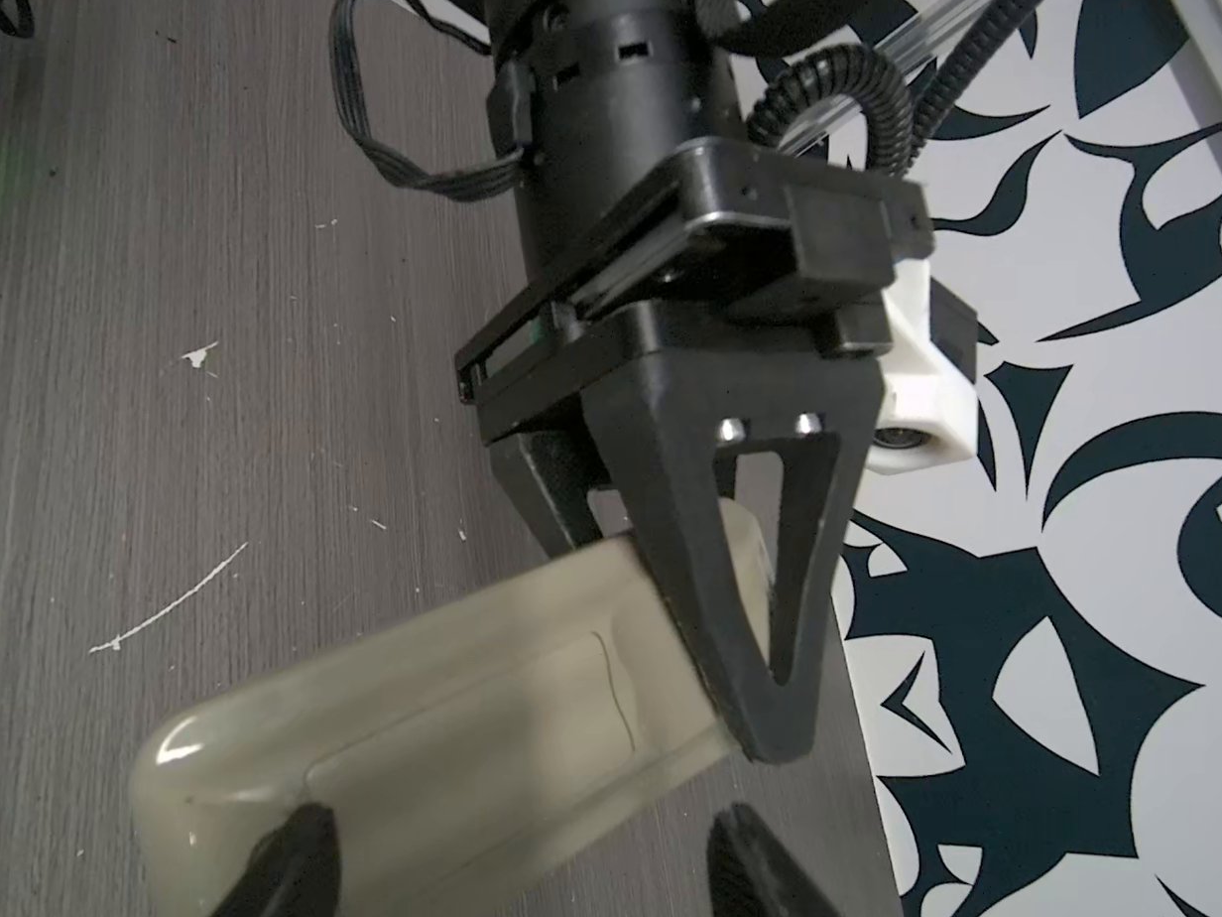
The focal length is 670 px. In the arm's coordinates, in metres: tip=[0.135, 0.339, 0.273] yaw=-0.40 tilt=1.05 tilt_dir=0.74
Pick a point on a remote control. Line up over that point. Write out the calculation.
Remote control: at (442, 760)
Going straight down, the gripper lands at: (462, 834)
Error right in the picture ≈ -0.005 m
Error up in the picture ≈ 0.010 m
Picture right, in the arm's axes = (cos(yaw), sin(yaw)) = (cos(-0.40), sin(-0.40)) = (0.921, -0.389)
Picture up, in the arm's axes = (-sin(yaw), cos(yaw)) = (0.389, 0.921)
Move = error right · picture right + error up · picture up = -0.005 · (0.921, -0.389) + 0.010 · (0.389, 0.921) = (-0.001, 0.011) m
Target = tip + move = (0.135, 0.339) + (-0.001, 0.011) = (0.134, 0.350) m
Distance to move = √((-0.001)² + 0.011²) = 0.011 m
Lined up before moving (within 0.02 m)? 0.011 < 0.02, so yes
